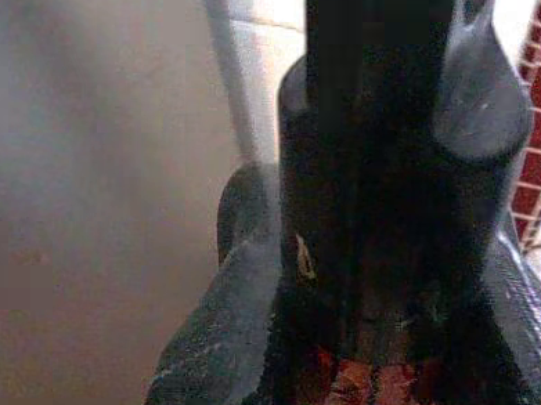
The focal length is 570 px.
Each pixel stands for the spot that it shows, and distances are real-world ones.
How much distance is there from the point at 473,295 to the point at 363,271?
15mm

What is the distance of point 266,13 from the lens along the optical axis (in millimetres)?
538

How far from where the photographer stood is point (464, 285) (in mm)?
62

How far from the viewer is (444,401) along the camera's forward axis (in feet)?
0.240

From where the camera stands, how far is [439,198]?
0.176 ft

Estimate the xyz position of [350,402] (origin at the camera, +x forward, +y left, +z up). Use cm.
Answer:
(7.6, -1.1, -2.8)

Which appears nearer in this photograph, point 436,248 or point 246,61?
point 436,248

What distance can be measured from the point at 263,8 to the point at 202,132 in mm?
133

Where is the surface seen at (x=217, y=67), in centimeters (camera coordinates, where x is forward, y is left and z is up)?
(52.5, 4.9, 12.6)

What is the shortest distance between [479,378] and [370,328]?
1.4 centimetres

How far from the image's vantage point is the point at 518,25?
0.421 m

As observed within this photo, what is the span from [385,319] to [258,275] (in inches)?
0.68

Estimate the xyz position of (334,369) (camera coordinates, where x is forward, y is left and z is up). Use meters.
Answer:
(0.072, -0.008, -0.022)

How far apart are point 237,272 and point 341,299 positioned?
0.015m

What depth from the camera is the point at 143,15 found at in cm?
40.8

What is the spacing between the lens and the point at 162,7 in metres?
0.428

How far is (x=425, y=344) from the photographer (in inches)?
2.62

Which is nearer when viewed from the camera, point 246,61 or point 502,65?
point 502,65

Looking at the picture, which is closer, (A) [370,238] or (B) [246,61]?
(A) [370,238]

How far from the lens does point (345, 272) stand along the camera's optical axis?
6.1 cm
